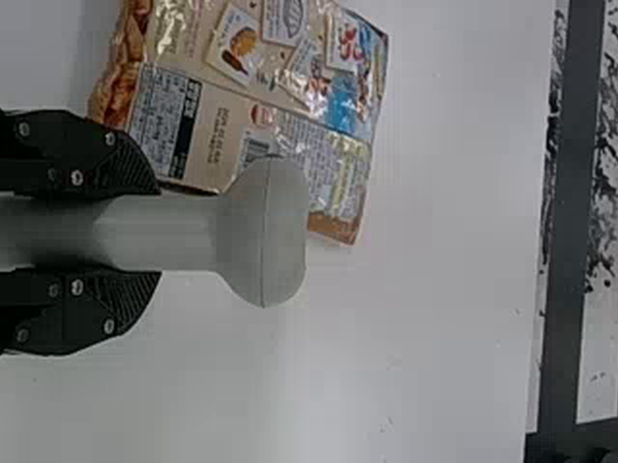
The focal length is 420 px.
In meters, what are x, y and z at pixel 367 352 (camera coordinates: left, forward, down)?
(-0.051, 0.367, 0.105)

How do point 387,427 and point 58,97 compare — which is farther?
point 387,427

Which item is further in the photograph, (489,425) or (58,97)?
(489,425)

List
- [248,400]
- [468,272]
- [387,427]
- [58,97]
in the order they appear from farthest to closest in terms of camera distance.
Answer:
[468,272], [387,427], [248,400], [58,97]

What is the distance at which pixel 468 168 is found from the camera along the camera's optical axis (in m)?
0.44

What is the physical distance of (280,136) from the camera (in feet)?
0.92

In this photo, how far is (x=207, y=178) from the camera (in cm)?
25.9

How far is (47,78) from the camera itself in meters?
0.24

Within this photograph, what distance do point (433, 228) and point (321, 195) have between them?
155 mm

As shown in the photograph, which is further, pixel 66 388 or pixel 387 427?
pixel 387 427

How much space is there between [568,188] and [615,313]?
2.523 ft

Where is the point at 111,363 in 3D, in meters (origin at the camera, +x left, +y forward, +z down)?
(0.124, 0.257, 0.083)

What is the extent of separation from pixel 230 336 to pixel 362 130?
180 millimetres

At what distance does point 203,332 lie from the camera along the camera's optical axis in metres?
0.29

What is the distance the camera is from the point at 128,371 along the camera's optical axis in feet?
0.86

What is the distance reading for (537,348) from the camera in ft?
6.02

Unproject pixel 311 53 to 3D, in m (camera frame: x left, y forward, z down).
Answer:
(-0.002, 0.282, -0.121)

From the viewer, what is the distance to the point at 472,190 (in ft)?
1.45

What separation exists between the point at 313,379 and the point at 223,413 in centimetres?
7.8

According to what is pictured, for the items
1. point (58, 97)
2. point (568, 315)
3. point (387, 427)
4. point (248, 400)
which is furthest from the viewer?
point (568, 315)

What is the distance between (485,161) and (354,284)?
214mm

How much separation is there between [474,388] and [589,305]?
2027 millimetres

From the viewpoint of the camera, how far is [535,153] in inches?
19.77
